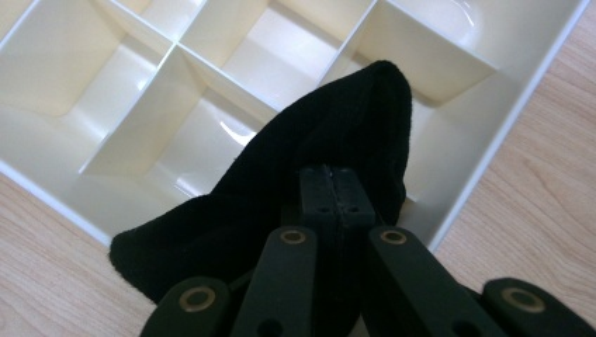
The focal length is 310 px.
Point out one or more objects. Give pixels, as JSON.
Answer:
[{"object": "black cloth", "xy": [276, 162]}]

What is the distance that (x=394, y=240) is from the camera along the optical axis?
0.070m

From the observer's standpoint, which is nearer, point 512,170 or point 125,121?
point 125,121

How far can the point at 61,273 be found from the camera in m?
0.162

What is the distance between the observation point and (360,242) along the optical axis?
79mm

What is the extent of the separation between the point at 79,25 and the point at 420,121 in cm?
17.7

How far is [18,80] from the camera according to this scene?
131 mm

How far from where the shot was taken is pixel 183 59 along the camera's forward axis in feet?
0.427

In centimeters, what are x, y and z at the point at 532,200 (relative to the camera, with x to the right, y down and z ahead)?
(12.9, 1.8, 16.6)

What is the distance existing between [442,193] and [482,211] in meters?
0.083

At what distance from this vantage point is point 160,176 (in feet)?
0.537

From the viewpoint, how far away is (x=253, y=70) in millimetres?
171

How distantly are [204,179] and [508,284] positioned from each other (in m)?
0.140

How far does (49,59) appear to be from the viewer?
0.453ft

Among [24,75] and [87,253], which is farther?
[87,253]

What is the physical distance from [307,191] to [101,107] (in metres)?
0.142

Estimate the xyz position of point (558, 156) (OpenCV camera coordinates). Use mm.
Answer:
(146, -6, 169)
